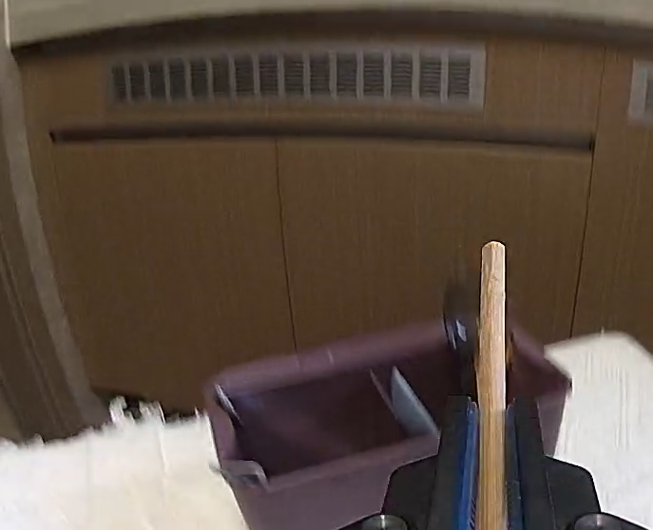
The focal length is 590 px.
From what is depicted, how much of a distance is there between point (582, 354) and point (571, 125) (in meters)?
0.356

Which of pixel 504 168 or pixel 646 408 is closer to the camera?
pixel 646 408

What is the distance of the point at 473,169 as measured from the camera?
76.6 centimetres

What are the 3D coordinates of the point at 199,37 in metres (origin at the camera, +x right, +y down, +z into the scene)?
(-0.199, -0.320, 0.793)

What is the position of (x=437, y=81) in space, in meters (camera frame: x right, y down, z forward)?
(0.137, -0.240, 0.728)

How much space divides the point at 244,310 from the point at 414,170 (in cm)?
38.0

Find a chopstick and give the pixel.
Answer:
(494, 474)

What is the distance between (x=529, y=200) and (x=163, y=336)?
27.31 inches

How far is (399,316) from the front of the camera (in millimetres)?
904

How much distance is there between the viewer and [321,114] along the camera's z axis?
794mm

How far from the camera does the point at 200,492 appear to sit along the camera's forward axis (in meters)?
0.388

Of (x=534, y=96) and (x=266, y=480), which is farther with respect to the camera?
(x=534, y=96)

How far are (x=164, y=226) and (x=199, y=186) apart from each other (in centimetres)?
10.3

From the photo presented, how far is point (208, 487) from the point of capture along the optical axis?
1.284ft

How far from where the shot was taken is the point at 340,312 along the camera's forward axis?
929mm

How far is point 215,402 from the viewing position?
31.4 cm

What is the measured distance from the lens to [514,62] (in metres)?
0.688

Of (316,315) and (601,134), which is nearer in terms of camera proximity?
(601,134)
